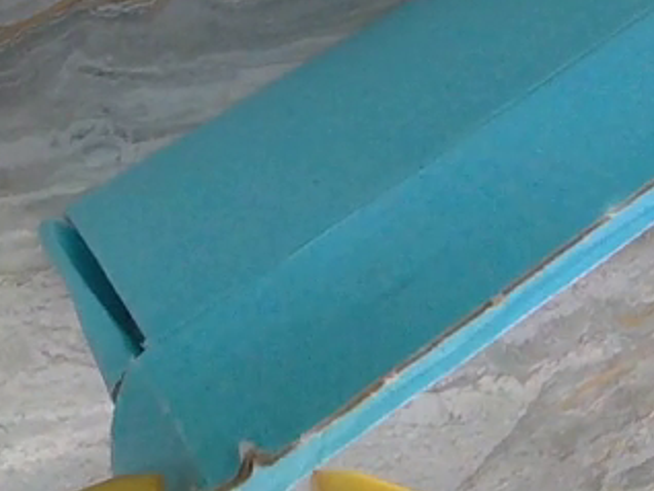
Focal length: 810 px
- Depth reading at pixel (568, 407) (millimeters)? Reply in plain English.
- I'd estimate 314 millimeters.
- Checking: how far is pixel (422, 70) from my camera right now (millimeters)? Reply in plain English.
- Close to 162 millimeters.
- How do pixel (523, 220) and pixel (638, 17) compare, which is closer to the camera? Reply in plain English.
- It looks like pixel (523, 220) is nearer.
- If I'm looking through this camera, how far away is pixel (642, 202) (millimeters)? Reply in plain English.
- Estimated at 105 millimeters.
- Is it the case that pixel (628, 282) lies farther from the camera than pixel (7, 99)? Yes or no?
- yes
- Distance of pixel (568, 407) relative to pixel (7, 99) (millimeters)? Reply in plain English.
- It's about 227 millimeters.
